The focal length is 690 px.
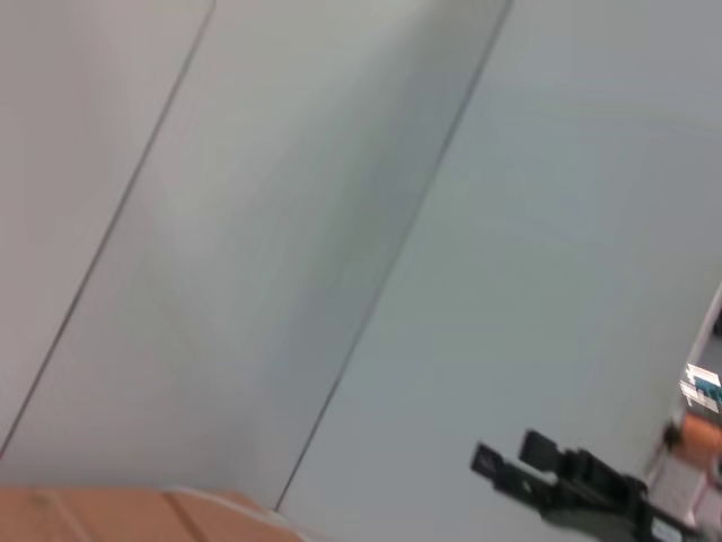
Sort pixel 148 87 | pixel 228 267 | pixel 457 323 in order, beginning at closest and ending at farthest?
pixel 148 87 < pixel 228 267 < pixel 457 323

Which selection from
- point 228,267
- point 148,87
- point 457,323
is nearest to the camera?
point 148,87

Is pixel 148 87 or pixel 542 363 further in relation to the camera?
pixel 542 363

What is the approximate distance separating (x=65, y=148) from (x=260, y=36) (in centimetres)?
23.1

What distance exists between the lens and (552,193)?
826mm

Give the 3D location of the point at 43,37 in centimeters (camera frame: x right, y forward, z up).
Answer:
(-26.1, 58.5, 19.9)

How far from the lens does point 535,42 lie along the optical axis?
2.911ft

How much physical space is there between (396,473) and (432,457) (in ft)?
0.17

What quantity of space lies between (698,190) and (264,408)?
0.55 m

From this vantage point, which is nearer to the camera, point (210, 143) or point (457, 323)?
point (210, 143)

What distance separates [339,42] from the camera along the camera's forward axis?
2.556 ft

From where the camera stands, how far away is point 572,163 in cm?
82.4

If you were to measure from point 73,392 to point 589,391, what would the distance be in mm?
532

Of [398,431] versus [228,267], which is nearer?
[228,267]

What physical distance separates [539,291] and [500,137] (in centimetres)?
21.0

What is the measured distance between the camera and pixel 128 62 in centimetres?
63.5

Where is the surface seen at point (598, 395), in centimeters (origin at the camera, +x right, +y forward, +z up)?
(26.5, 74.8, -13.2)

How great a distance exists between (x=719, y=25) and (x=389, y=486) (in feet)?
2.15

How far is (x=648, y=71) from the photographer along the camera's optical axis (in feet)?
2.65

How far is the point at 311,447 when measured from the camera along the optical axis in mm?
893

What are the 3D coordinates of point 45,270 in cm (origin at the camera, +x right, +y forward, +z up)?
(-27.6, 62.3, 0.3)

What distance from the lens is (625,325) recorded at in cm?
75.2

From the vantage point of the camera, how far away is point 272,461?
85.4 centimetres
